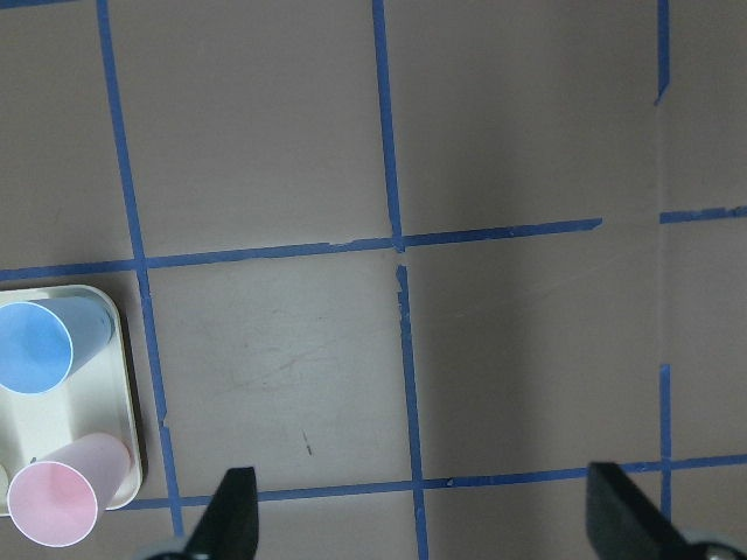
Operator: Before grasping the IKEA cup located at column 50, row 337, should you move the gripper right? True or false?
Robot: false
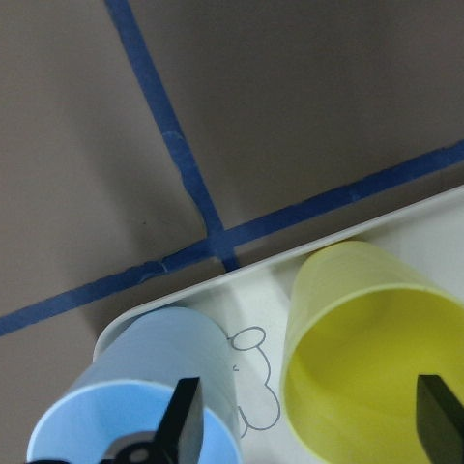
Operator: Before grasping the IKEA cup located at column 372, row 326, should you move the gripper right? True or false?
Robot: true
